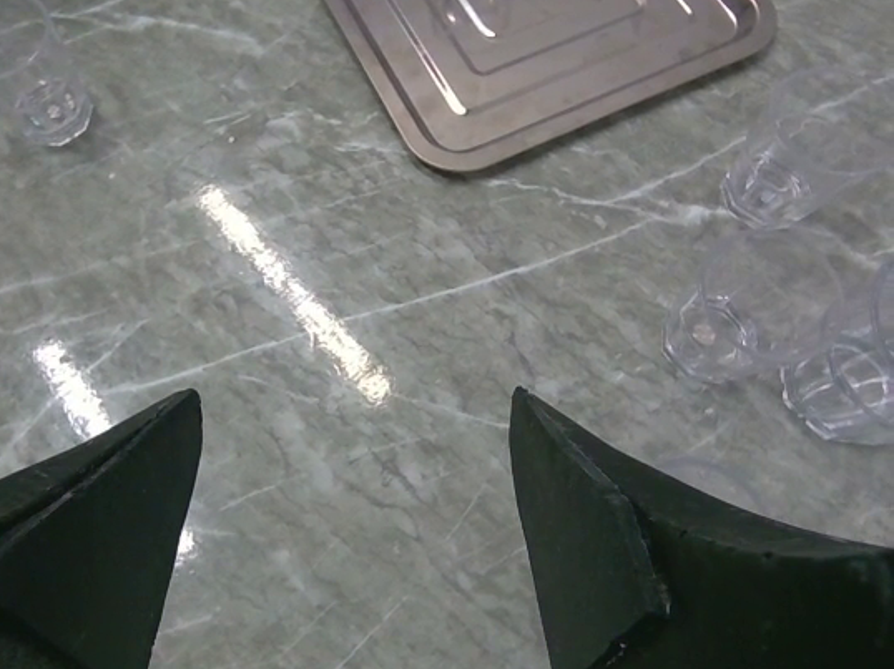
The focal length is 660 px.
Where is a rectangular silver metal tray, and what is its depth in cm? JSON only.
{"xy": [489, 60], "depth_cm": 42.3}
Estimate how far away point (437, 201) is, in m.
0.392
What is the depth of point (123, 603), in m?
0.104
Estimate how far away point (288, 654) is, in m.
0.313
